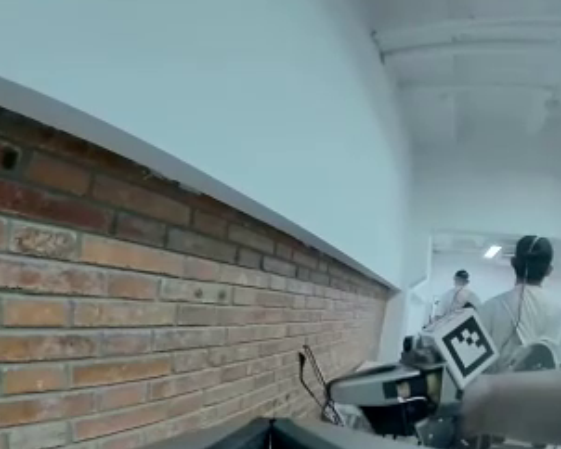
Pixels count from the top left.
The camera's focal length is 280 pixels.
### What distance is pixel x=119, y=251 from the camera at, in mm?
490 mm

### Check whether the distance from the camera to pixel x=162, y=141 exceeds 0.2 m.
yes

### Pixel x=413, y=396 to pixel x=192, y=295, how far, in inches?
20.9 in

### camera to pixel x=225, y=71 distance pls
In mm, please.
548 mm

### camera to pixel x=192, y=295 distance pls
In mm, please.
640 mm

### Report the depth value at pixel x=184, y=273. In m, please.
0.624 m

